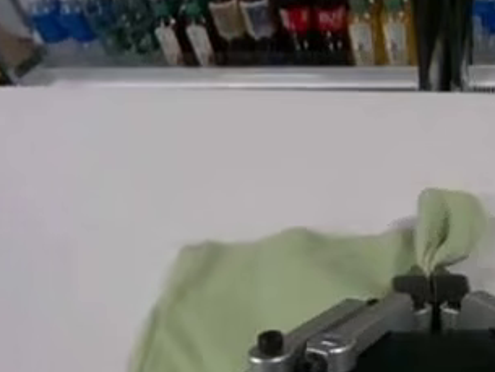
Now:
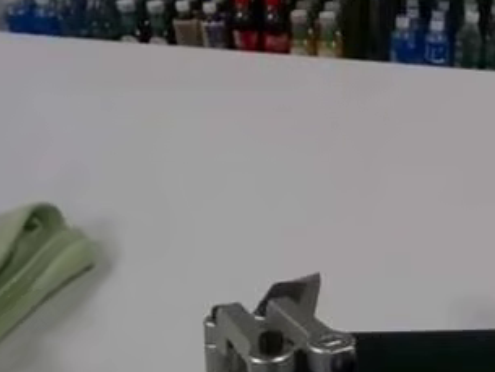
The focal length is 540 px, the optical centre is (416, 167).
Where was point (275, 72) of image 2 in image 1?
[318, 134]
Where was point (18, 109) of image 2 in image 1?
out of view
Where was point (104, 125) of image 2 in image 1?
[2, 299]
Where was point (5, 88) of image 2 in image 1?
out of view
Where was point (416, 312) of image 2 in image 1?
out of view
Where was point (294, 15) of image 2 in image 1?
out of view
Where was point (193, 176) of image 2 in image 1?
out of view
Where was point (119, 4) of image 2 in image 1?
out of view
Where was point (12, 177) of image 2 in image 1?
out of view
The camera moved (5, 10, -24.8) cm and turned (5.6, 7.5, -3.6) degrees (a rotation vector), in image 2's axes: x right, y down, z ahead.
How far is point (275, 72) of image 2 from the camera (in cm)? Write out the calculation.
In image 1: (318, 134)
Lens distortion: small
Without the rotation = (318, 134) rotated by (-5.6, -7.5, 3.6) degrees = (244, 178)
Parallax in y = 178 - 72 = 106 px
Pixels from centre = 178 - 167 = 11 px
Depth = (focal length * move down - pixels from centre * move ahead) / parallax = (540 * 10 - 11 * (-24.8)) / 106 = (5400 - (-272.8)) / 106 = 5672.8 / 106 = 53.5 cm
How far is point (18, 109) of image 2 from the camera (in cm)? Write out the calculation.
In image 1: out of view, so can't triangulate
Estimated depth ≈ 45.9 cm
